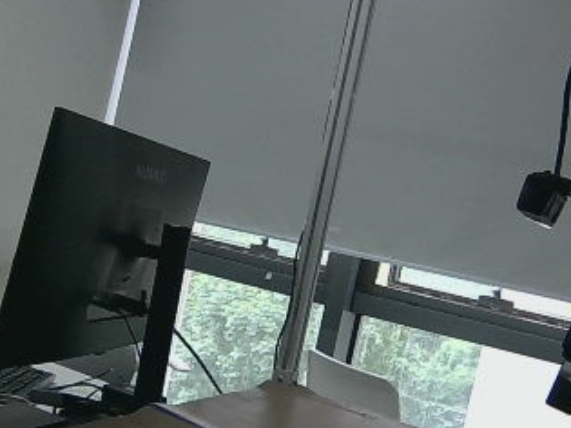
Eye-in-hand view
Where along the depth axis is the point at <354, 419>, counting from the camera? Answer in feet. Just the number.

4.1

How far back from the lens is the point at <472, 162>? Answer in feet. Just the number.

8.0

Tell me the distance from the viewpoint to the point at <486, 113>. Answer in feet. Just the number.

8.0

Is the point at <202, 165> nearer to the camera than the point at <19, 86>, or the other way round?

point at <202, 165>

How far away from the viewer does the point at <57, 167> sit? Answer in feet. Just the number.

3.1

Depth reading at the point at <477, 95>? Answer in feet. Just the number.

8.0

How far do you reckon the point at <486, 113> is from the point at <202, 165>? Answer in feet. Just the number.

4.2

